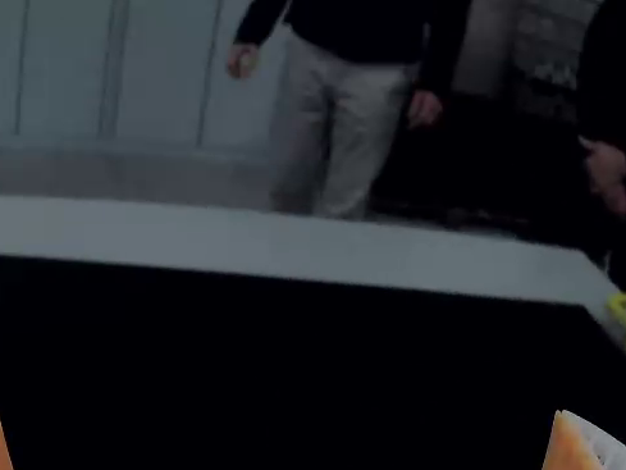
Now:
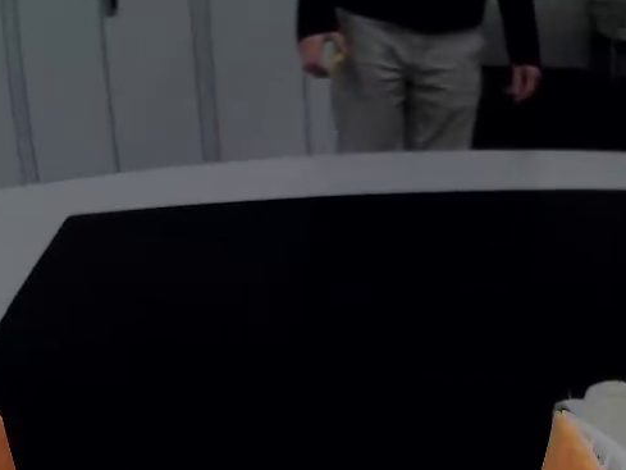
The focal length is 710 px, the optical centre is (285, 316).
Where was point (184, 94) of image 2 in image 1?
[93, 68]
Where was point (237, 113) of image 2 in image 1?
[139, 94]
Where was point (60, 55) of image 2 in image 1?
out of view
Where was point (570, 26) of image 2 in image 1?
[486, 54]
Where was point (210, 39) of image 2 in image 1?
[128, 19]
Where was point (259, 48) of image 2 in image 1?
[172, 34]
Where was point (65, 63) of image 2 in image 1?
out of view
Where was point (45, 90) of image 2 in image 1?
out of view
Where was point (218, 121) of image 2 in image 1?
[120, 98]
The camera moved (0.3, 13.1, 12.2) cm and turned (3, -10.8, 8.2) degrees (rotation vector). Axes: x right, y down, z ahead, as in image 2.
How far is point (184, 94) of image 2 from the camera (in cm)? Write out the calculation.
Match in image 1: (93, 68)
Lens distortion: too large to triangulate
Depth by eye ≈ 328.5 cm
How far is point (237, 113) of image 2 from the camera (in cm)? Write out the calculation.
Match in image 1: (139, 94)
Lens distortion: too large to triangulate
Depth by eye ≈ 335.2 cm
